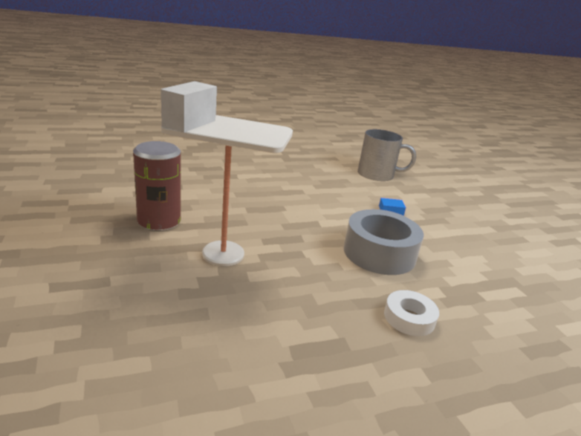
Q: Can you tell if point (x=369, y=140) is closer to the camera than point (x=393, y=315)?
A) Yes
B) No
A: B)
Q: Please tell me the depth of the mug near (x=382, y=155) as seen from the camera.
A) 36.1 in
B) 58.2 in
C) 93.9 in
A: A)
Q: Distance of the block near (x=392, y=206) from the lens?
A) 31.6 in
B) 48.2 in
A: A)
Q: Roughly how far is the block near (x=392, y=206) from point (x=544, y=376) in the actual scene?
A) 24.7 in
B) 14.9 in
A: B)
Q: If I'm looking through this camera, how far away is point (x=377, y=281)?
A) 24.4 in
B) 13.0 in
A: A)
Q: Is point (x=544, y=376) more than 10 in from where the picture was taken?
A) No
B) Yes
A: B)
